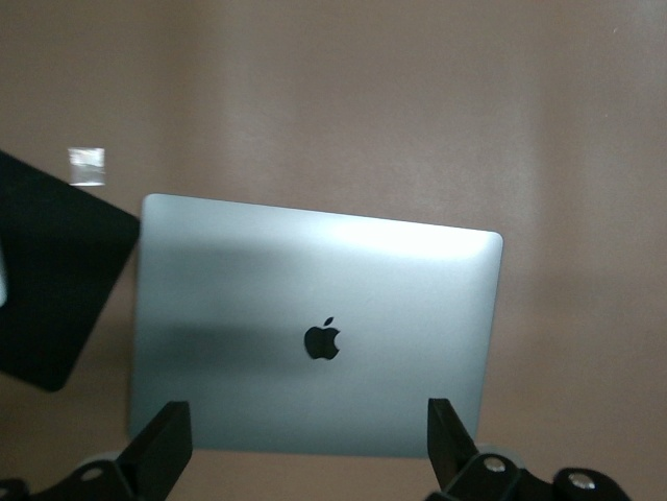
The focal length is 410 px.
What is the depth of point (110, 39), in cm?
31.0
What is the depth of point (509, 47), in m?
0.345
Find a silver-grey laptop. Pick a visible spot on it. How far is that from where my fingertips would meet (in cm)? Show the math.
Where the fingertips would meet: at (311, 407), depth ≈ 16.4 cm
Silver-grey laptop: at (306, 329), depth ≈ 34.3 cm
Ahead = object depth - fingertip depth = 34.3 - 16.4 = 17.9 cm
Right of the fingertips ≈ -1.5 cm
Down from the fingertips ≈ 0.1 cm
Total distance = sqrt(ahead^2 + right^2 + down^2) = sqrt(17.9^2 + (-1.5)^2 + 0.1^2) = 18.0 cm
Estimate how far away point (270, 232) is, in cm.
33.3
